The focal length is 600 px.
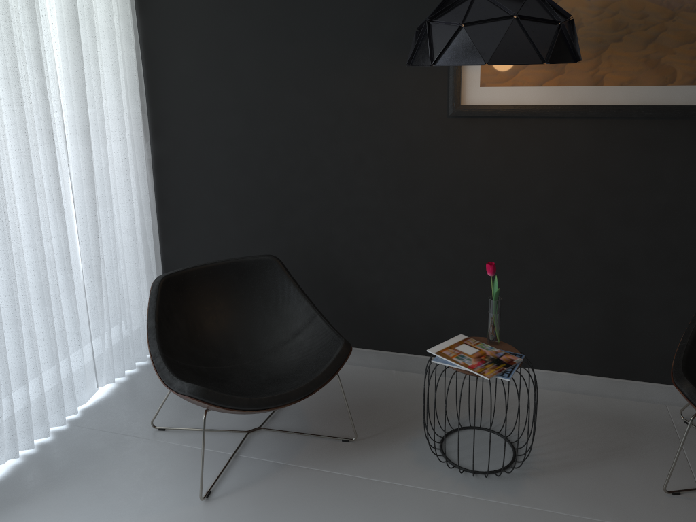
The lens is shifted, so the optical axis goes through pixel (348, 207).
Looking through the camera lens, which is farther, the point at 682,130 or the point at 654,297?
the point at 654,297

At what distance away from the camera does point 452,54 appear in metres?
1.91

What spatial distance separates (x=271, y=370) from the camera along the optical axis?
2.61m

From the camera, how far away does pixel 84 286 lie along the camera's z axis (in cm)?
283

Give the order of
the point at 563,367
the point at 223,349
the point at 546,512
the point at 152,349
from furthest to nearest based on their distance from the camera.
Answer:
1. the point at 563,367
2. the point at 223,349
3. the point at 152,349
4. the point at 546,512

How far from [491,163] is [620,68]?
662 mm

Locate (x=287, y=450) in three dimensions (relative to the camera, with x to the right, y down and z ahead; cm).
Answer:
(-25, 102, 253)

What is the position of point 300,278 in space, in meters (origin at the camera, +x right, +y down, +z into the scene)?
(-0.26, 0.38, 3.20)

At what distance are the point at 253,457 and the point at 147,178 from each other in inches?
62.4

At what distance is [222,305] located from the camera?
2.80 meters

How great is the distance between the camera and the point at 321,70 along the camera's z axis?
9.54 feet

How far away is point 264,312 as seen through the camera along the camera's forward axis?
2.83 m

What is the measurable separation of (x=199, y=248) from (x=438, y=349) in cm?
154

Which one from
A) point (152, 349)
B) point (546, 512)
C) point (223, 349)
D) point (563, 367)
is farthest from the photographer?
point (563, 367)

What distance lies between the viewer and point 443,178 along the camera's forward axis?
9.38 feet

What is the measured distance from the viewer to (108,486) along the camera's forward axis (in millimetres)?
2335

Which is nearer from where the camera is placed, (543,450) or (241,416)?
(543,450)

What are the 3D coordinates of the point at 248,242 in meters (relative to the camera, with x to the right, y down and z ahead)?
(-0.54, 0.19, 3.24)

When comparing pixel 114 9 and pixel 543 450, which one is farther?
pixel 114 9

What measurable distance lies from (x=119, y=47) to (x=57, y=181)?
0.79 meters

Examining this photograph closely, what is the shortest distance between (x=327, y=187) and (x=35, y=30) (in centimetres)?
145

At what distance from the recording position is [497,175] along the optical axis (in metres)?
2.78

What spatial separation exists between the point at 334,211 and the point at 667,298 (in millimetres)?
1596
